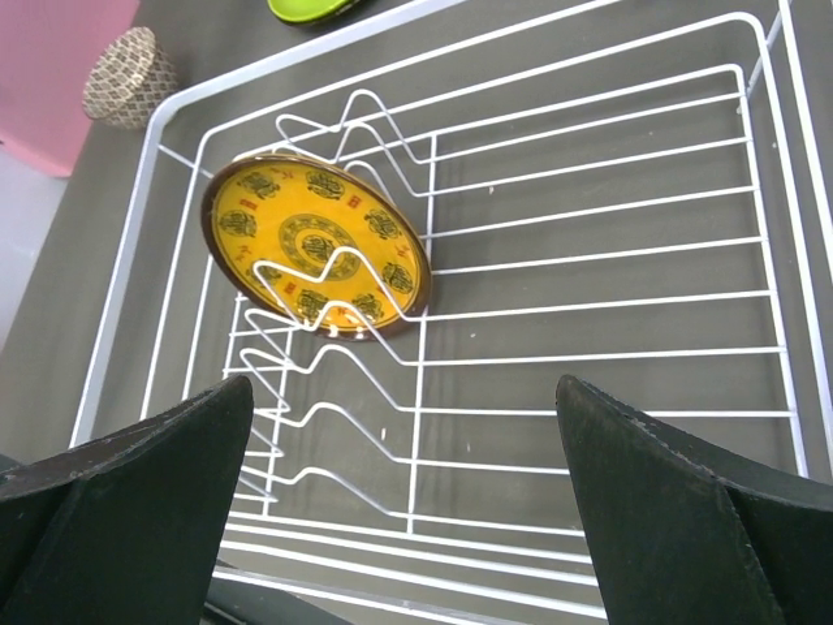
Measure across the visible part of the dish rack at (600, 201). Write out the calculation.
True span ≈ 38.8 cm
Edge pixels: (103, 311), (816, 311)
Span in the image = 816 − 103 = 713 px
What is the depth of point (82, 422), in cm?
30.3
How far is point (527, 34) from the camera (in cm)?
38.5
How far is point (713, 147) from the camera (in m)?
0.299
